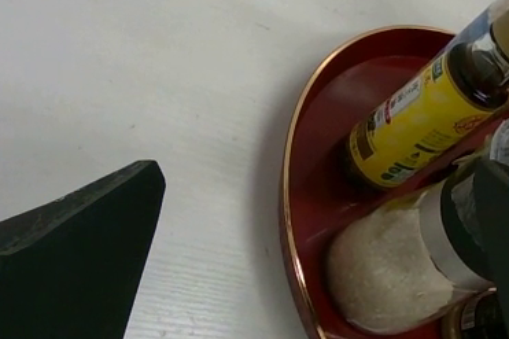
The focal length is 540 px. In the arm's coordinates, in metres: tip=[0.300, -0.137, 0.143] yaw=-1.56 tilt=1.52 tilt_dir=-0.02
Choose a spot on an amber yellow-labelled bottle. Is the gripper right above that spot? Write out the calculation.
Amber yellow-labelled bottle: at (460, 88)
Where the gripper would land: (175, 298)
Gap right in the image ≈ 0.083 m
Gap up in the image ≈ 0.078 m
Image right, in the arm's axes = (cos(yaw), sin(yaw)) = (cos(-1.56), sin(-1.56)) = (0.011, -1.000)
Image up, in the arm's axes = (-sin(yaw), cos(yaw)) = (1.000, 0.011)
Move = gap right * image right + gap up * image up = 0.083 * (0.011, -1.000) + 0.078 * (1.000, 0.011) = (0.079, -0.082) m
Target = tip + move = (0.300, -0.137) + (0.079, -0.082) = (0.379, -0.219) m
Distance to move = sqrt(0.079^2 + (-0.082)^2) = 0.114 m
Lined up (within 0.02 m)? 0.114 >= 0.02, so no
